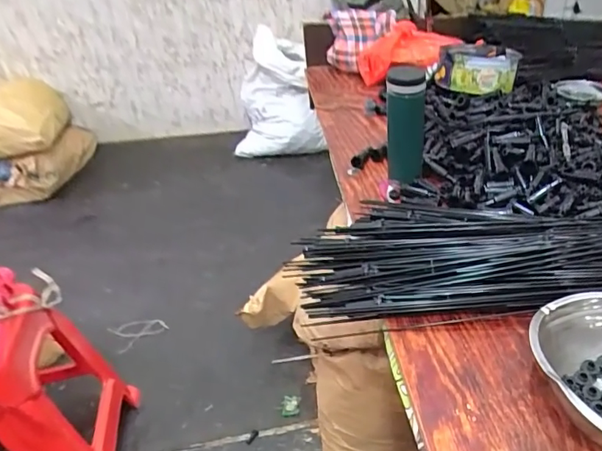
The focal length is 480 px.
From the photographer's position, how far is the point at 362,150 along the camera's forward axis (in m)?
0.938

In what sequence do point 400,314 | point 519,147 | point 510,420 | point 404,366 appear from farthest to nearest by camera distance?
point 519,147, point 400,314, point 404,366, point 510,420

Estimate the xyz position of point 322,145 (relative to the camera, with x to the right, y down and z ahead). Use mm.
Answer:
(144, -429, 2702)

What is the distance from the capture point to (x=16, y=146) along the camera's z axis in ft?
8.616

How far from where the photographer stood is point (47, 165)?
8.924 ft

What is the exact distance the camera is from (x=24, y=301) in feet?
3.888

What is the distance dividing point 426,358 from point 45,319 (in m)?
0.988

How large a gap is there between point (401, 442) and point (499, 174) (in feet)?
2.184

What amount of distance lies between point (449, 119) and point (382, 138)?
0.476 ft

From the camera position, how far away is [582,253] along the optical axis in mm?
533

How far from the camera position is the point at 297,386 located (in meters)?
1.442

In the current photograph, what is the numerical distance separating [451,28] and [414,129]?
504mm

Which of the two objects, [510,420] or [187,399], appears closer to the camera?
[510,420]

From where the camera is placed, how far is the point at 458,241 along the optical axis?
1.957 ft

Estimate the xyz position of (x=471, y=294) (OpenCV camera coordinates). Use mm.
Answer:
(205, 82, 539)

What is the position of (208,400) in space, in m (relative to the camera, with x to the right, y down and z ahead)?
(-0.268, 0.534, 1.484)

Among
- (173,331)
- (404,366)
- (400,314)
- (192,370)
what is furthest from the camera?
(173,331)

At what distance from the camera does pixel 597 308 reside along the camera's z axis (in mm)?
463

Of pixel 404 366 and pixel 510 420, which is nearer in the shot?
pixel 510 420

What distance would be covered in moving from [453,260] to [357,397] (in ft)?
1.888

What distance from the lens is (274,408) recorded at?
4.586 ft

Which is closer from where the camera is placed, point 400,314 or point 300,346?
point 400,314

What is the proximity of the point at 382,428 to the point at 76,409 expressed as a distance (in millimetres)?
1010
